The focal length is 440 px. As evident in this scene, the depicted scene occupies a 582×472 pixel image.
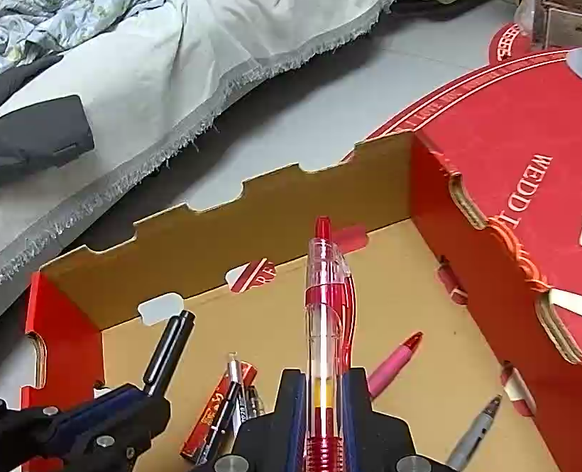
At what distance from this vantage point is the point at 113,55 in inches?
31.85

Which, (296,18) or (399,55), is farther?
(399,55)

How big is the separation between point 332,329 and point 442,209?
18.1cm

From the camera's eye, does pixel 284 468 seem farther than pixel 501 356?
No

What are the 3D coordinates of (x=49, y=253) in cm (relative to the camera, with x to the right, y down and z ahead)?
(-50.9, 2.8, 82.2)

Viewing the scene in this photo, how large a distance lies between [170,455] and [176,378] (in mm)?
59

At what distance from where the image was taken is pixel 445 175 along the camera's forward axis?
0.853 feet

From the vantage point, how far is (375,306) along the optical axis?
0.30 meters

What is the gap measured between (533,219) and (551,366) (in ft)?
0.57

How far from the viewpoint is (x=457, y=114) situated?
0.44 meters

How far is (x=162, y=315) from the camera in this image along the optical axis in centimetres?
33.8

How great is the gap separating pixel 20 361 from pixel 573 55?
125.3 centimetres

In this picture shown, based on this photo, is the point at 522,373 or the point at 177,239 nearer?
the point at 522,373

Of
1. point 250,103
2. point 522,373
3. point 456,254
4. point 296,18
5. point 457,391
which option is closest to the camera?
point 522,373

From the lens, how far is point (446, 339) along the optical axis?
275mm

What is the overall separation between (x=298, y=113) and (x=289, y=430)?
1.26 meters

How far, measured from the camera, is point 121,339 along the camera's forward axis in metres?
0.33

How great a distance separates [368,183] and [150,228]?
0.16m

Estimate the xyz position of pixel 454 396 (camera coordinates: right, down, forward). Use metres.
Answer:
(0.102, 0.100, 0.248)

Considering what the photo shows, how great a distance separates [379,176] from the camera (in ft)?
1.02

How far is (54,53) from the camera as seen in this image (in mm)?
821

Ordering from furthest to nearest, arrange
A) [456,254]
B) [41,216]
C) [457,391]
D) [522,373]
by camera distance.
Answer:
[41,216] → [456,254] → [457,391] → [522,373]

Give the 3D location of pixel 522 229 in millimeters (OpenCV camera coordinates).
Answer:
(190, -8, 324)
